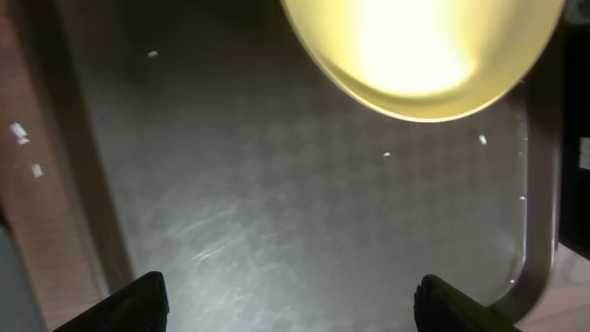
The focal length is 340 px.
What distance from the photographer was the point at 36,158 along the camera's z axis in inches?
6.31

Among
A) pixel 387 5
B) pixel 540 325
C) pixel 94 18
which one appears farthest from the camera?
pixel 540 325

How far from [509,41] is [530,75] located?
36mm

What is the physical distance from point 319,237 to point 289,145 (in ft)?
0.201

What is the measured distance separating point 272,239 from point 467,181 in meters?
0.140

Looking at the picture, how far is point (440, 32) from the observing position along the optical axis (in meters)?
0.208

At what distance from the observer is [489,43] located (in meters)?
0.217

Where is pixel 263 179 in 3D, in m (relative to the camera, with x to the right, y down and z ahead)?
(-0.018, 0.008, 0.194)

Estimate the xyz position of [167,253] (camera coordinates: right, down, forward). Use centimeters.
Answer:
(-7.0, 4.8, 18.7)

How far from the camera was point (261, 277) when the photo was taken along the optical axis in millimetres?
205

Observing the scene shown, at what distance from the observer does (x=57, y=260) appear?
171 millimetres

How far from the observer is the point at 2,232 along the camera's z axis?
0.157m

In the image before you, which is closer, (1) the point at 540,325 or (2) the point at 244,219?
(2) the point at 244,219

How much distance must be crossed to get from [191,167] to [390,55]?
0.428 feet

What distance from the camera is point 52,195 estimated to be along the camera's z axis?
0.165m

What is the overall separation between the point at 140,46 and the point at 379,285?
0.203 metres

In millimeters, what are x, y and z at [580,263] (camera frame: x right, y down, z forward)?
(246, 84, 292)

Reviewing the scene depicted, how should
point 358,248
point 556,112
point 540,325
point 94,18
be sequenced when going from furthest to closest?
point 540,325 → point 556,112 → point 358,248 → point 94,18

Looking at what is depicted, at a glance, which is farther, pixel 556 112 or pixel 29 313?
pixel 556 112

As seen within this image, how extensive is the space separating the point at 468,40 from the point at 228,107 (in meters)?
0.155

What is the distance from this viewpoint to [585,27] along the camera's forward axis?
233 millimetres

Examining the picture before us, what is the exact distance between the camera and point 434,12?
20.5 centimetres
